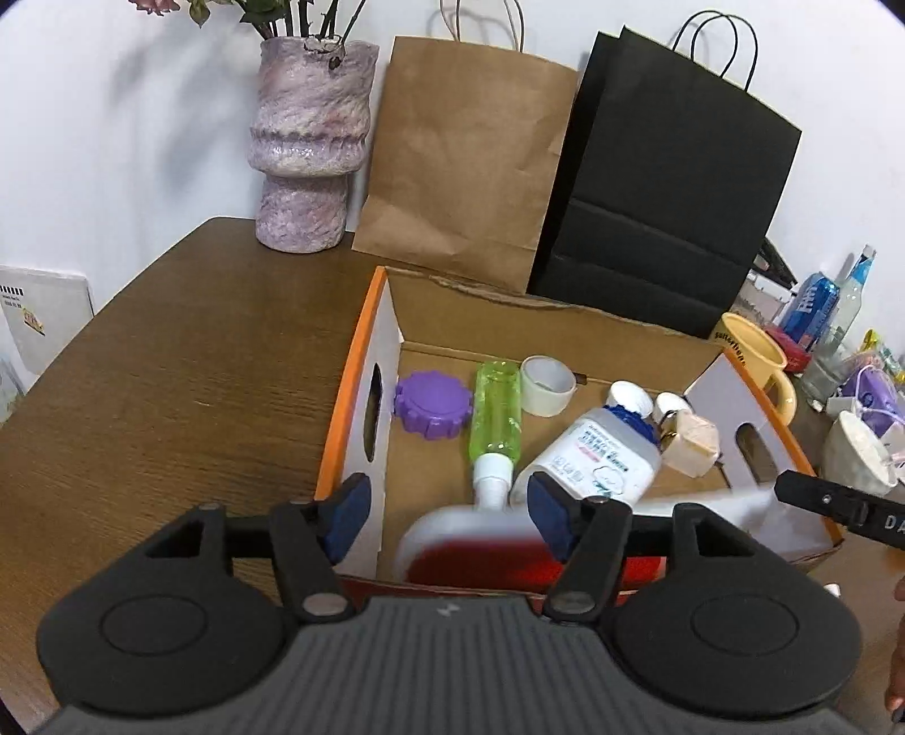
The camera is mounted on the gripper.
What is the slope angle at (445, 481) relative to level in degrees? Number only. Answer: 1
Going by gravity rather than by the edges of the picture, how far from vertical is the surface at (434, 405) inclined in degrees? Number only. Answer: 86
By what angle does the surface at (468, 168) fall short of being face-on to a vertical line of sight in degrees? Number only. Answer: 81
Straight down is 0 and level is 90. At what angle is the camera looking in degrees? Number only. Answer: 52
